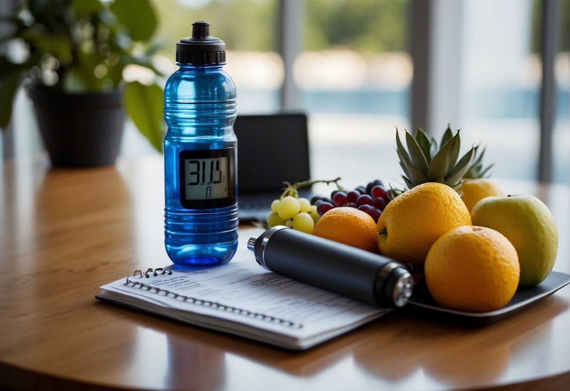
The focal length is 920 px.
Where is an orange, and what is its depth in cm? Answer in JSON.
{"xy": [472, 270], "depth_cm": 70.7}
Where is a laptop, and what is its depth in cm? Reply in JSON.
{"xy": [269, 160], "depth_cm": 124.7}
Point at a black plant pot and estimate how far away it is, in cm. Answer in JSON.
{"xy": [79, 126], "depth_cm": 153.4}
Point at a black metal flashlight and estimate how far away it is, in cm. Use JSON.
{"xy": [334, 267], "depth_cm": 74.5}
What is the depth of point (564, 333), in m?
0.72
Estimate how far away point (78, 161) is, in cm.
156.1
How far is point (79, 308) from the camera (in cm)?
77.2
